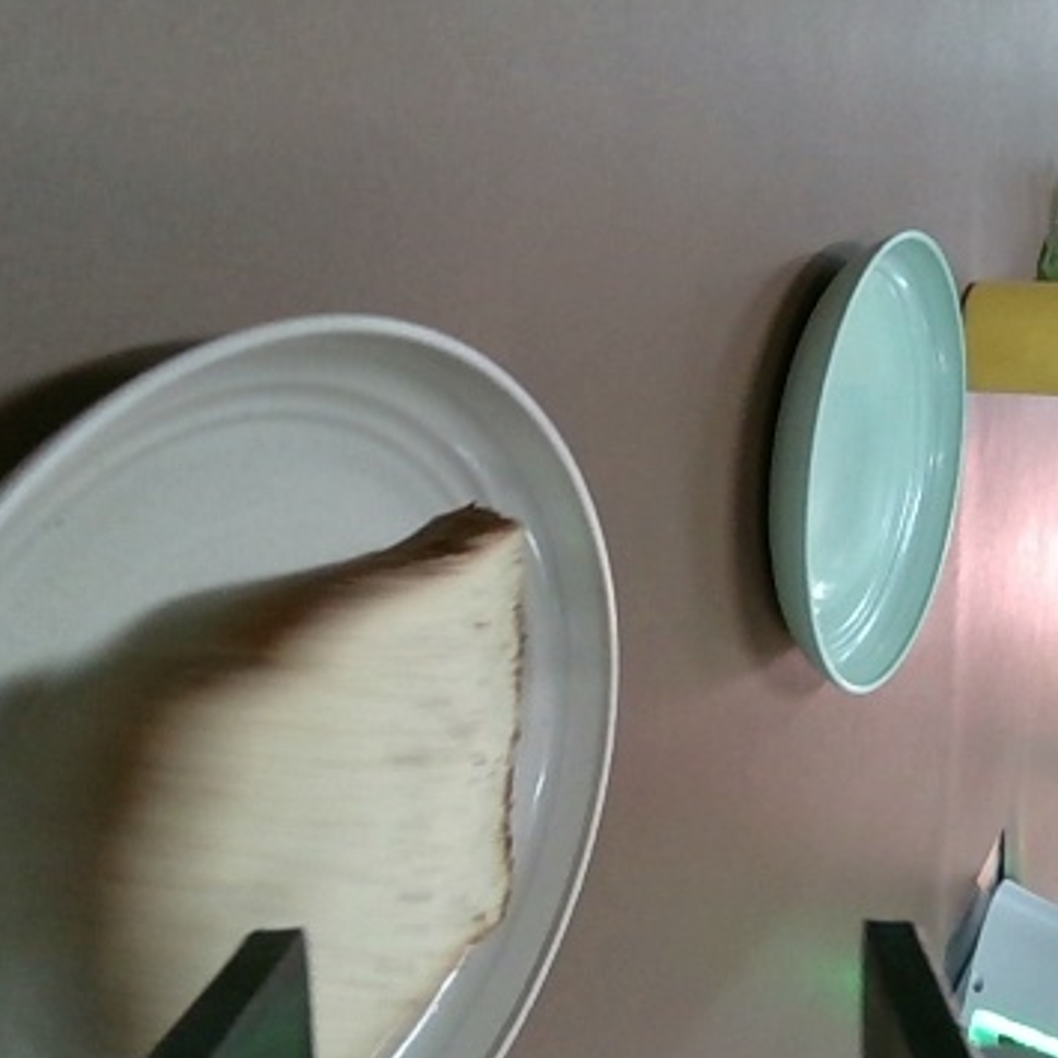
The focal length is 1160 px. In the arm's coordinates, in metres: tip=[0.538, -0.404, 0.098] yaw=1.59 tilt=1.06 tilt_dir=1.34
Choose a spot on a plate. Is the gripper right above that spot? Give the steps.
Plate: at (281, 448)
Going straight down, the gripper lands at: (341, 869)
Error right in the picture ≈ 0.043 m (as if seen from straight overhead; perspective puts the point's pixel left of the landing spot)
Error up in the picture ≈ 0.056 m
Picture right, in the arm's axes = (cos(yaw), sin(yaw)) = (cos(1.59), sin(1.59)) = (-0.019, 1.000)
Picture up, in the arm's axes = (-sin(yaw), cos(yaw)) = (-1.000, -0.019)
Move = error right * picture right + error up * picture up = 0.043 * (-0.019, 1.000) + 0.056 * (-1.000, -0.019) = (-0.057, 0.042) m
Goal = tip + move = (0.538, -0.404) + (-0.057, 0.042) = (0.481, -0.362) m
Length of the move = sqrt((-0.057)^2 + 0.042^2) = 0.071 m
Lined up (within 0.02 m)? 0.071 >= 0.02, so no
